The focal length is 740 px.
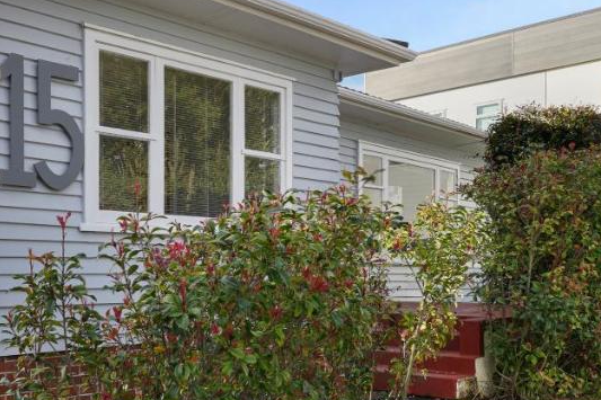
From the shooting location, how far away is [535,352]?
6045 mm

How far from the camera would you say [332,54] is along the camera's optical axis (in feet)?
26.5

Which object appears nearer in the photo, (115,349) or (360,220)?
(115,349)

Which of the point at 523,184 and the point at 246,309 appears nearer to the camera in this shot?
the point at 246,309

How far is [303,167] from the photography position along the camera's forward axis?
25.7 ft

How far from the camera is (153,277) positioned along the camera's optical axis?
2.79m

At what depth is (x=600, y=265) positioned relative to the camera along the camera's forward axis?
6.24 meters

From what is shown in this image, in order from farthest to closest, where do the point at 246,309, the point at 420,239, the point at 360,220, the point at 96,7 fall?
the point at 96,7, the point at 420,239, the point at 360,220, the point at 246,309

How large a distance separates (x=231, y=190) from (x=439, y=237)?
8.23 feet

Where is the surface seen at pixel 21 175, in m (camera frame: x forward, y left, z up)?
(5.16, 2.04, 0.20)

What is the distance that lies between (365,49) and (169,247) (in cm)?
554

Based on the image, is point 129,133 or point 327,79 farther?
point 327,79

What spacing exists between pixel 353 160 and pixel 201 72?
15.6ft

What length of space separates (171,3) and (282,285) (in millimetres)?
4197

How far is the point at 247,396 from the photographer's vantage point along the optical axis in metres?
2.80

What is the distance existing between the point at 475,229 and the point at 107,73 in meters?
3.08

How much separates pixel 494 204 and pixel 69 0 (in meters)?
3.76

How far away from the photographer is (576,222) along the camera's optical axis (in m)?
6.10

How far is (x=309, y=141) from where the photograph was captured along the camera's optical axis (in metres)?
8.02

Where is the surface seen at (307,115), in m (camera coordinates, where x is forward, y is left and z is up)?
(8.02, -0.03, 0.88)

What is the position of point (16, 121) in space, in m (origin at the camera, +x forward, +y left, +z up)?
(5.20, 2.09, 0.60)

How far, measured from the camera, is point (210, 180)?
6819mm

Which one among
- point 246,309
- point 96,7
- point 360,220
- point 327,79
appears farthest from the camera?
point 327,79
